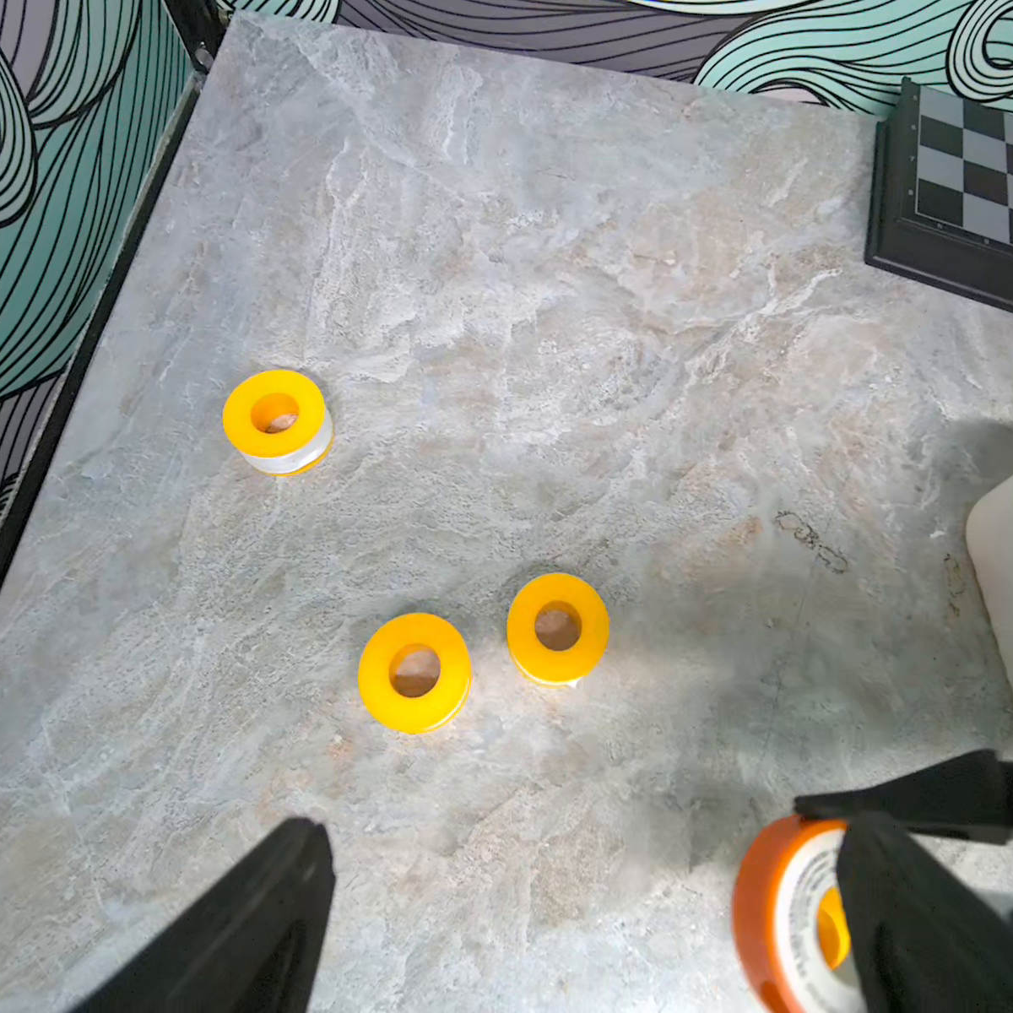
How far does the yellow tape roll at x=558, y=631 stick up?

about 2.4 cm

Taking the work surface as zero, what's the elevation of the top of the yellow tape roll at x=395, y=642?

about 2.2 cm

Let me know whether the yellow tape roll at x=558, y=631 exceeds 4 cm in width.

yes

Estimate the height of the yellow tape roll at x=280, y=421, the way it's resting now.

about 2.7 cm

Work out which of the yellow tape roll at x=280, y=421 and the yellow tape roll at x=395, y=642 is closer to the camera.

the yellow tape roll at x=395, y=642

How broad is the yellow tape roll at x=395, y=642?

about 6.1 cm

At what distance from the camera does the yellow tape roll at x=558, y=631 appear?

about 34.3 cm

